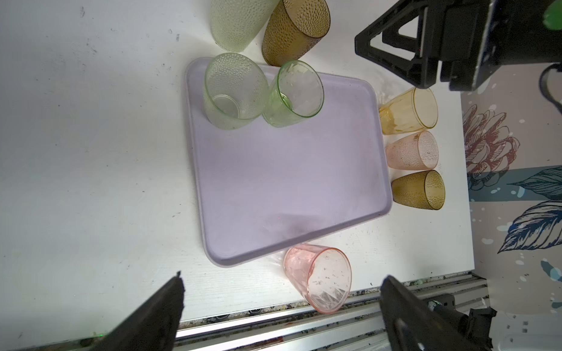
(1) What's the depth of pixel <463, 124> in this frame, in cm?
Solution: Around 70.8 centimetres.
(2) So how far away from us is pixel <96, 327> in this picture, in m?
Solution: Around 0.217 metres.
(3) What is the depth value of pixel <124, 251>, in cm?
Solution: Around 23.2 centimetres.
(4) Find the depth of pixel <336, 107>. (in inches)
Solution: Around 15.7 inches.
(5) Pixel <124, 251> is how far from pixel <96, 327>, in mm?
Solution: Around 71 millimetres.
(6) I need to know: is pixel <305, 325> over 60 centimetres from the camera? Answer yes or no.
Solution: No.
